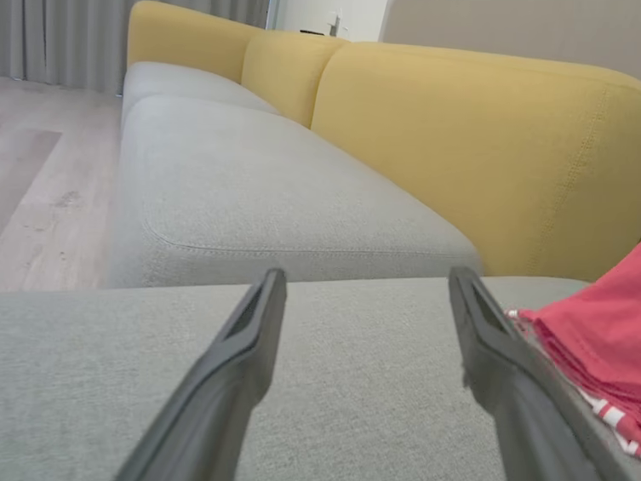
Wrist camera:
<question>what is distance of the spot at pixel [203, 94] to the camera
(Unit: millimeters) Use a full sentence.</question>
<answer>Measured from the camera, the spot at pixel [203, 94] is 1579 mm away.</answer>
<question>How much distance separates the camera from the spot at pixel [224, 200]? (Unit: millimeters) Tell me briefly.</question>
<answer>The depth of the spot at pixel [224, 200] is 586 mm.</answer>
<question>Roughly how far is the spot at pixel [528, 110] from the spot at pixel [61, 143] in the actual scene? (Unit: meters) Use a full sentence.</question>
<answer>The direct distance between the spot at pixel [528, 110] and the spot at pixel [61, 143] works out to 1.858 m.</answer>
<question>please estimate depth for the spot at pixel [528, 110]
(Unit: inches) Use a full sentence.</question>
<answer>In this image, the depth of the spot at pixel [528, 110] is roughly 27.4 in.</answer>
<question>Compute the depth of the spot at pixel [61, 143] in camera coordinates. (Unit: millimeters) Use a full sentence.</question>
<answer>Measured from the camera, the spot at pixel [61, 143] is 1848 mm away.</answer>
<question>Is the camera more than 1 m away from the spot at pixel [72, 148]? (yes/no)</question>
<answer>yes</answer>
